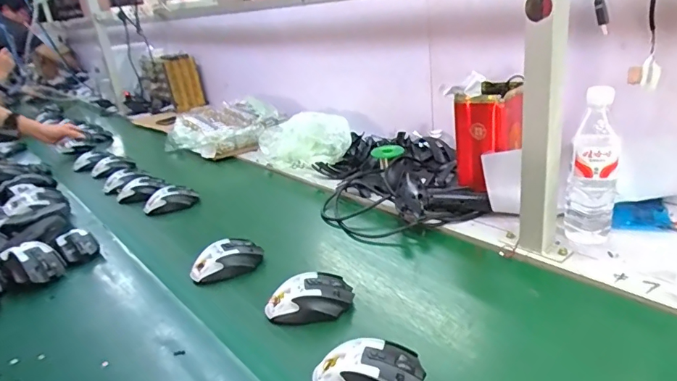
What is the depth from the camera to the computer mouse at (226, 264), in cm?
76.0
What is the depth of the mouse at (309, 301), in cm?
63.7
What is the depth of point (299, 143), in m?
1.178
